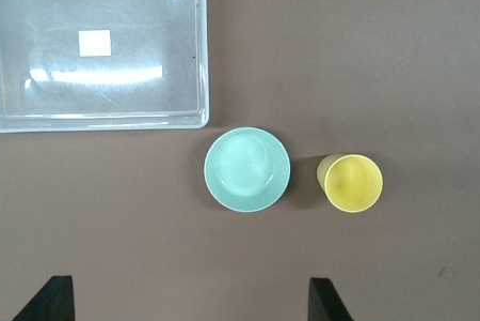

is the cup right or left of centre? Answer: right
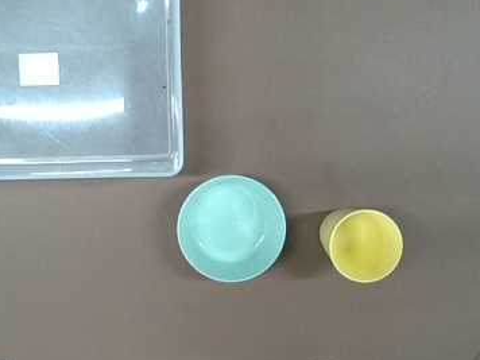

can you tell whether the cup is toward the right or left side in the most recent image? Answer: right
